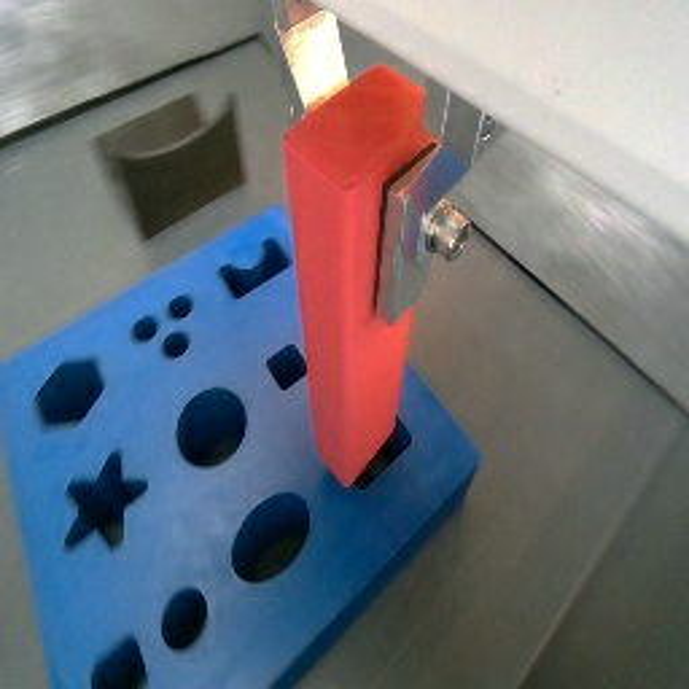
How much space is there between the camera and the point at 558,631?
0.817 ft

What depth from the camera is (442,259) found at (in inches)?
15.86

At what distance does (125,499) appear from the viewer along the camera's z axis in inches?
10.55

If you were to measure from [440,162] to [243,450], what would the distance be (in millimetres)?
183

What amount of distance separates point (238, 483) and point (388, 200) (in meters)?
0.170

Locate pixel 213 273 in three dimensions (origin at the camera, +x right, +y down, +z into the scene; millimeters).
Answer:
(-94, -43, 322)

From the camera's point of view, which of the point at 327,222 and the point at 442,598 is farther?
the point at 442,598

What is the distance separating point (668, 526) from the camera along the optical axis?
27.6 centimetres

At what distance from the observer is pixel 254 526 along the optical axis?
0.245 metres

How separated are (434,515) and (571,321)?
21.6 centimetres

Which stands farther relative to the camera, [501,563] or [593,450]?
[593,450]

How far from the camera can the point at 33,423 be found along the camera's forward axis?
259 millimetres

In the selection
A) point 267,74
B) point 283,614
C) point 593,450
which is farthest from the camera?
point 267,74

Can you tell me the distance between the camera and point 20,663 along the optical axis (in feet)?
0.794

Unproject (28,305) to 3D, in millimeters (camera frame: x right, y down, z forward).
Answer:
(-276, -28, 374)

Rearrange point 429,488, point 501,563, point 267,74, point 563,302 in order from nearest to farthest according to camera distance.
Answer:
point 429,488 < point 501,563 < point 563,302 < point 267,74

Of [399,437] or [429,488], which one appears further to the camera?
[399,437]

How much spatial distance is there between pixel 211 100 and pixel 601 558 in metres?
0.551

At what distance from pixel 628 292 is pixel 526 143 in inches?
5.44

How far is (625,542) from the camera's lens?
27.2 centimetres

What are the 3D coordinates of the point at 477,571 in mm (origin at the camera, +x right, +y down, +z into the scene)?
(90, 107, 267)

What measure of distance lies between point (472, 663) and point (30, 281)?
0.432m

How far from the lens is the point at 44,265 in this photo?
0.398 meters
